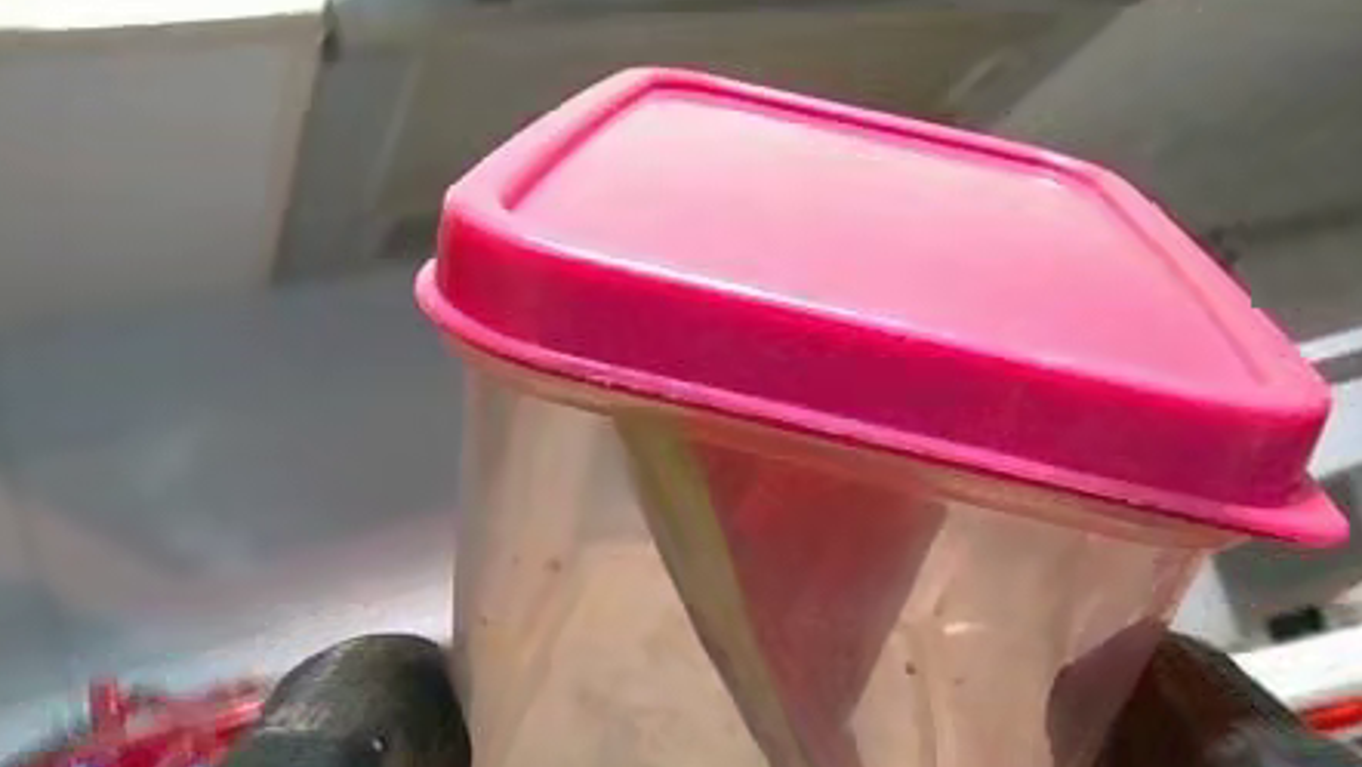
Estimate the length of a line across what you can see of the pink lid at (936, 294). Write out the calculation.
Actual size ≈ 5.6 cm
Opposite edges: (454, 187), (1320, 380)
Size in the image = √((1320 - 454)² + (380 - 187)²) = 887 px
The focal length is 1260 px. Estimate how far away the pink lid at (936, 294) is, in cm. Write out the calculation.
Distance from the camera = focal length · actual size / size in the image = 1260 · 5.6 / 887 = 8.0 cm
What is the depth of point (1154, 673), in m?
0.090
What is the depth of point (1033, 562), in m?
0.079
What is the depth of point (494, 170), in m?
0.086
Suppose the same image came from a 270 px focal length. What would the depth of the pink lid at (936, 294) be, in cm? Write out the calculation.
Distance from the camera = focal length · actual size / size in the image = 270 · 5.6 / 887 = 1.7 cm
